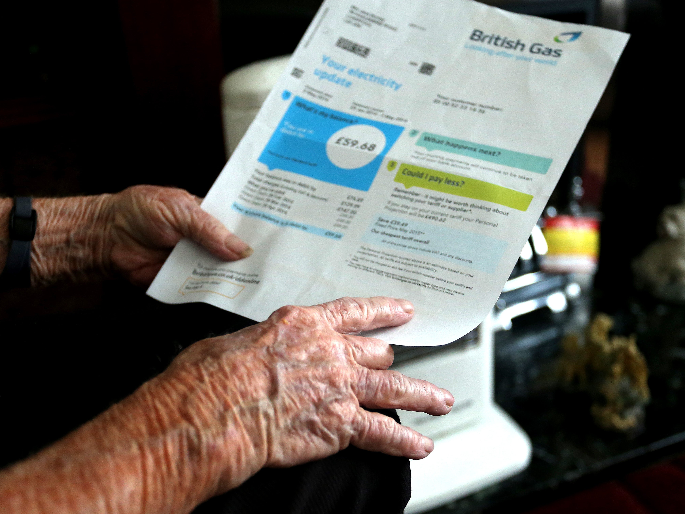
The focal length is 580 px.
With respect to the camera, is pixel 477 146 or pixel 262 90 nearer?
pixel 477 146

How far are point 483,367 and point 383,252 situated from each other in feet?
1.96

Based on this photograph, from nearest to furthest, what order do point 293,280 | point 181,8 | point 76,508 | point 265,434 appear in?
1. point 76,508
2. point 265,434
3. point 293,280
4. point 181,8

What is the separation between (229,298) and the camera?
531 mm

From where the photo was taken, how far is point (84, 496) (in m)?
0.34

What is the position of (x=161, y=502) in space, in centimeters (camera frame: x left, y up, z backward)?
(11, -15, -36)

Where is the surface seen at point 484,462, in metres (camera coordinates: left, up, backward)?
(-0.25, -0.36, -1.02)

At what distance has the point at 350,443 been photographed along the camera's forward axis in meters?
0.43

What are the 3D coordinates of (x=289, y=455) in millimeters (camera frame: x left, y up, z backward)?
(37, -138, -402)

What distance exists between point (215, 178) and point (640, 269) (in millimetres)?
1154

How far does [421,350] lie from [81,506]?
0.70m

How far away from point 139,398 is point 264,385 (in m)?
0.08

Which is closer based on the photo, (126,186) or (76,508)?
(76,508)

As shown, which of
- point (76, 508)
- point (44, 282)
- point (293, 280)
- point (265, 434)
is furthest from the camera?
point (44, 282)

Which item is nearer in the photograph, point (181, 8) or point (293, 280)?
point (293, 280)

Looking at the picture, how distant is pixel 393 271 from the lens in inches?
19.7

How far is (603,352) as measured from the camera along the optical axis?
44.4 inches

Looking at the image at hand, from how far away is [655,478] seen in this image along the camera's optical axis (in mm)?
1004

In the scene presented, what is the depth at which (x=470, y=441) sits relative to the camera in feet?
3.44

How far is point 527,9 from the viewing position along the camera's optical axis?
1.27 metres

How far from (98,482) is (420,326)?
255 millimetres

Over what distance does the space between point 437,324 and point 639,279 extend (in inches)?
52.0

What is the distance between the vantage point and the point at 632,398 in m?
1.10
